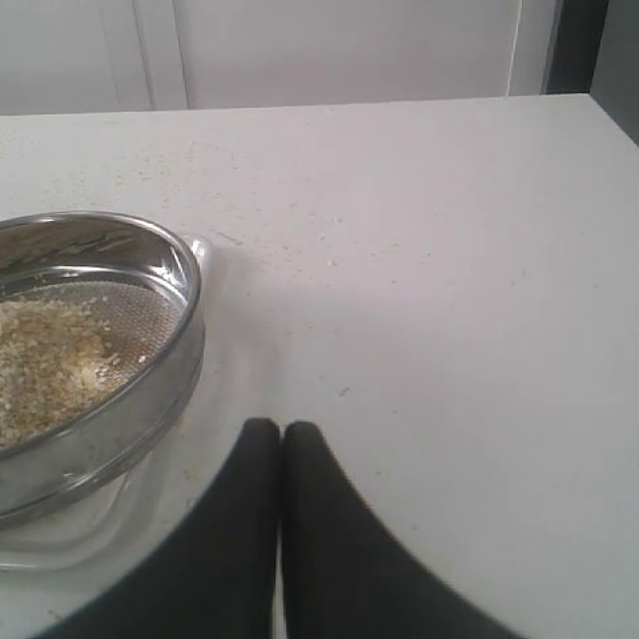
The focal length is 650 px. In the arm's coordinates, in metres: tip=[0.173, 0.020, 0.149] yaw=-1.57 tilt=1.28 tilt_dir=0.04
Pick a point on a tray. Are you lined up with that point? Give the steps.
Tray: pixel (19, 547)
Going straight down, the gripper lands: below the image
Gap right in the image ~ -0.137 m
Gap up in the image ~ 0.092 m
Image right, in the arm's axes = (cos(yaw), sin(yaw)) = (cos(-1.57), sin(-1.57)) = (0.001, -1.000)
Image up, in the arm's axes = (-sin(yaw), cos(yaw)) = (1.000, 0.001)
Move = gap right * image right + gap up * image up = -0.137 * (0.001, -1.000) + 0.092 * (1.000, 0.001) = (0.092, 0.137) m
Target = tip + move = (0.173, 0.020) + (0.092, 0.137) = (0.265, 0.157) m
Distance to move = sqrt(0.092**2 + 0.137**2) = 0.165 m
Lined up (within 0.02 m)? 0.165 >= 0.02, so no
